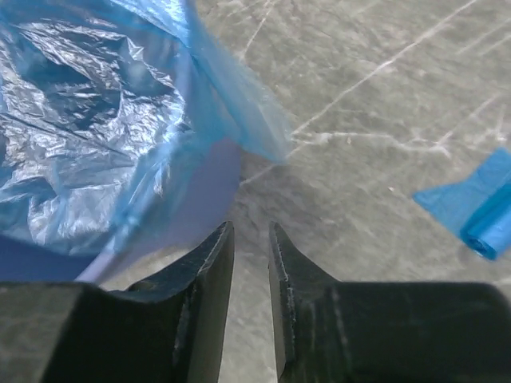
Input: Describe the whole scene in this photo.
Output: Two dark gripper fingers reach in from the bottom edge over a grey, marble-like surface with pale lines. At the upper left is a container lined with crinkled, translucent bluish plastic that hangs over its rim. A small blue item lies on the surface at the right edge.
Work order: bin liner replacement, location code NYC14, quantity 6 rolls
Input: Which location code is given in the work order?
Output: NYC14
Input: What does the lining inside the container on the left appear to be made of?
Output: Thin, translucent plastic film
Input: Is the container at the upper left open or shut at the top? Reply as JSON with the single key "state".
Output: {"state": "open"}
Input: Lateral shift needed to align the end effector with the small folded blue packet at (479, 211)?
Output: 25.8 cm to the right
